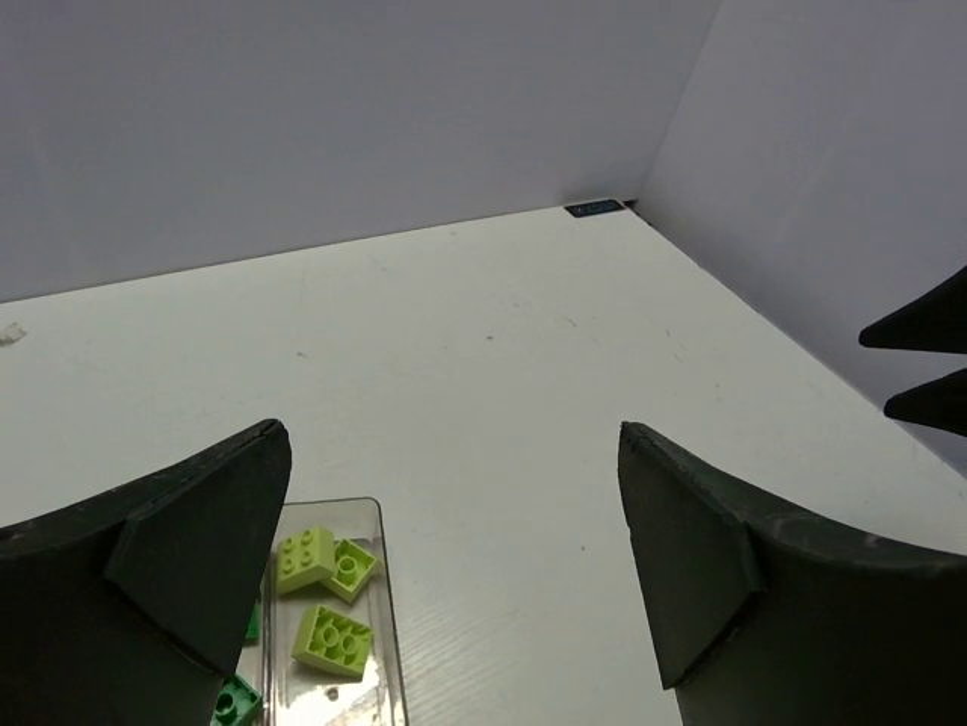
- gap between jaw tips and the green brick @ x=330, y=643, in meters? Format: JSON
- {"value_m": 0.312}
